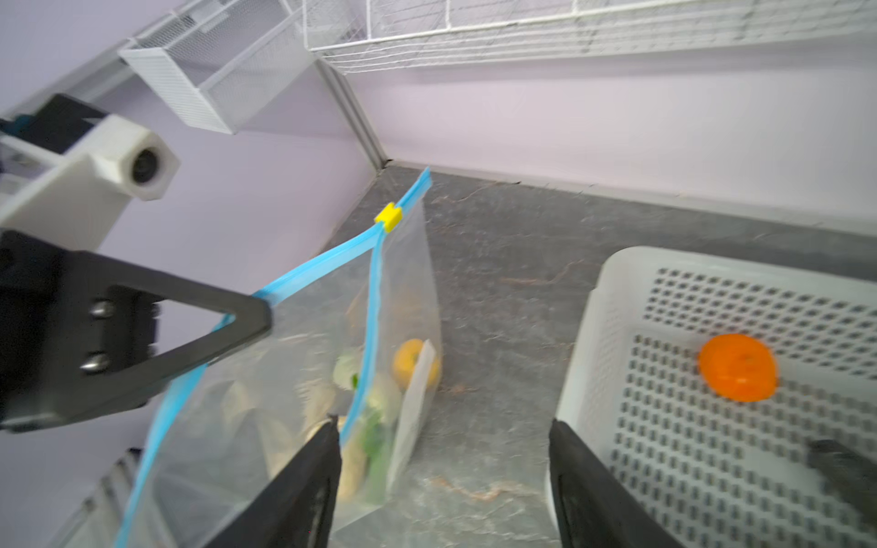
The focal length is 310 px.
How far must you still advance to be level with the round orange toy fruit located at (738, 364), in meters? Roughly 0.159 meters
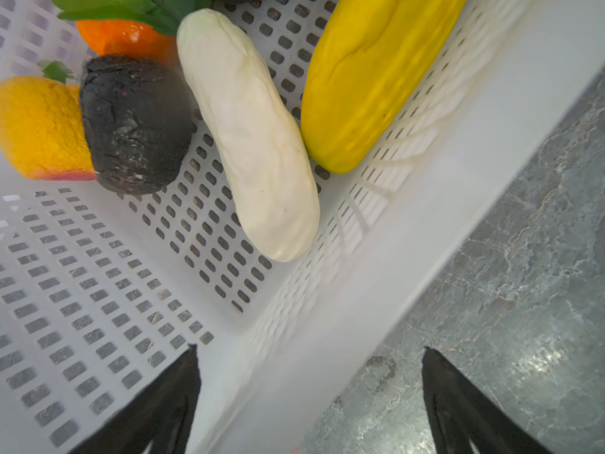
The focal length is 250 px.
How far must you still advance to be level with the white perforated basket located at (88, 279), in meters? Roughly 0.065 meters
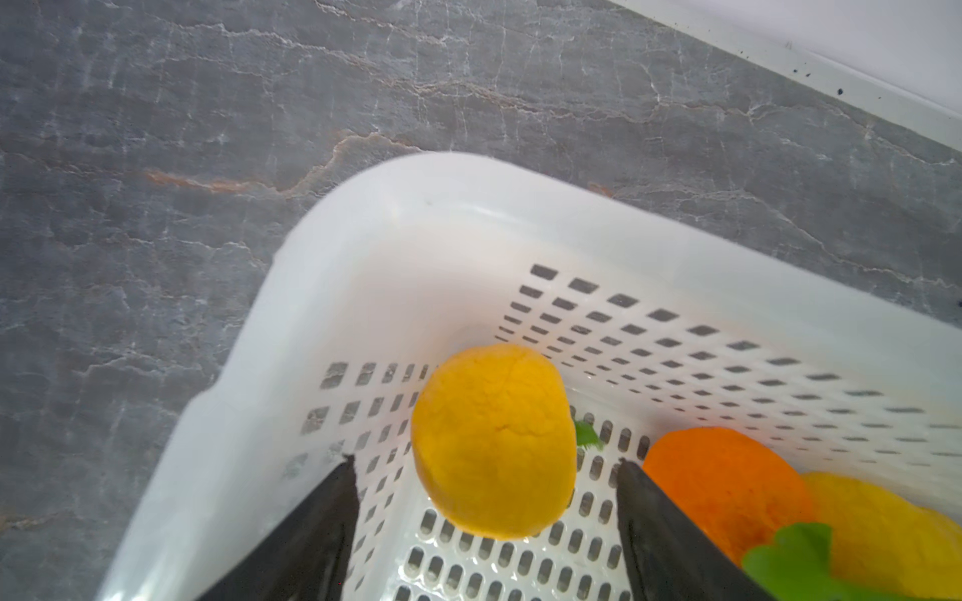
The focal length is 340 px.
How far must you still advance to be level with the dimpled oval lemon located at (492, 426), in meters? Roughly 0.015 meters
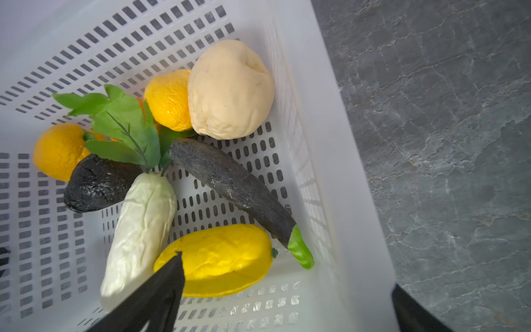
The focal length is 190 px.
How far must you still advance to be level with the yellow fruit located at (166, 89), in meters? Roughly 0.109 meters
